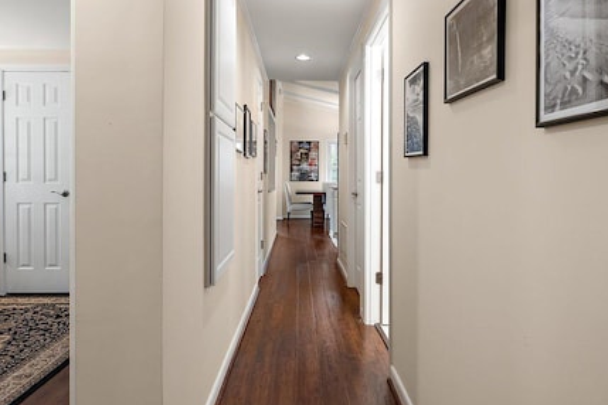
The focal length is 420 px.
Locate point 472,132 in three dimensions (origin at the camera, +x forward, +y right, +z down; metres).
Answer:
(1.32, 0.53, -0.22)

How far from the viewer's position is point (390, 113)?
8.24ft

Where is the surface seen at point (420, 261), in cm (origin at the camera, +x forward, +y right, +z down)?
(189, 51, 26)

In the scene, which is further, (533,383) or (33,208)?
(33,208)

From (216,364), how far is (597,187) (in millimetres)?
1925

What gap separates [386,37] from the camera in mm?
3045

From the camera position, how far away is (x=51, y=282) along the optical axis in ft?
13.8

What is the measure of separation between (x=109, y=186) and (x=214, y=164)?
1.99 ft

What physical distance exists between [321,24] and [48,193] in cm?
304

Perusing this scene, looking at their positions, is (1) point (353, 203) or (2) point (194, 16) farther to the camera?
(1) point (353, 203)

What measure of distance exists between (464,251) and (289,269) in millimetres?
3884

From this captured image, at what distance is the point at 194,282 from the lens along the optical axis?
173cm

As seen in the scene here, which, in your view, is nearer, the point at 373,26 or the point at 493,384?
the point at 493,384

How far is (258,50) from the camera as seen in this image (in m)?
4.10

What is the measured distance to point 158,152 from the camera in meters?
1.30

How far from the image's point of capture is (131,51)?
1287 mm

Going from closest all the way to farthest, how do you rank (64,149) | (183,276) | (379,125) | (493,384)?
1. (493,384)
2. (183,276)
3. (379,125)
4. (64,149)

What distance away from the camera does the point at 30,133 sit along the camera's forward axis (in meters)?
4.09

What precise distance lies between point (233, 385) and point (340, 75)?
3872 millimetres

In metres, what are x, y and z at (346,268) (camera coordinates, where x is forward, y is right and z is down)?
(4.71, 0.47, 0.71)

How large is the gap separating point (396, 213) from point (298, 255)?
150 inches

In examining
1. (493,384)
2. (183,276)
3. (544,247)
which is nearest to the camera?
(544,247)

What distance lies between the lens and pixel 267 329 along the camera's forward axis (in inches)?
127
